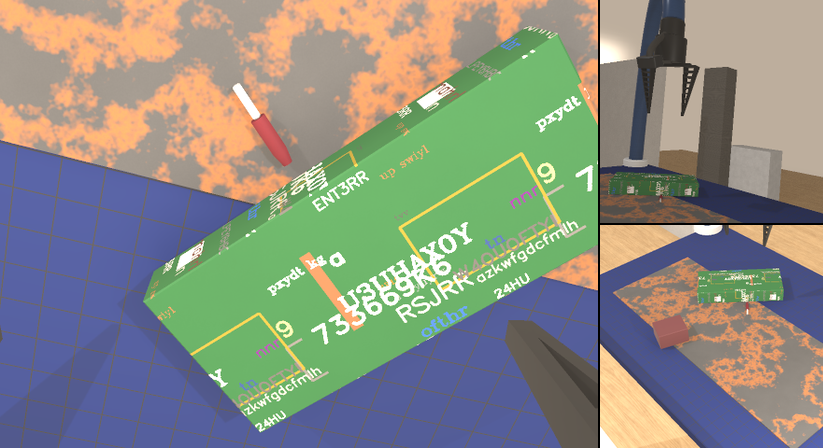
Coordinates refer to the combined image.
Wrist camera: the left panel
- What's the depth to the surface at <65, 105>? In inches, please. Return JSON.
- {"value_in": 11.2}
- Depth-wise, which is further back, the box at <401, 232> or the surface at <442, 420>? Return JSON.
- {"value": "surface at <442, 420>"}
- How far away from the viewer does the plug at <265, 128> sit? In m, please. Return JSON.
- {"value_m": 0.287}
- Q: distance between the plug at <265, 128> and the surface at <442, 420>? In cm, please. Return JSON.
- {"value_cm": 20.5}
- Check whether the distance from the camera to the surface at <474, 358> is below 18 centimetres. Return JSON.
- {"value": false}
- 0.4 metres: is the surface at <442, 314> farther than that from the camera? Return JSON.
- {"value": false}
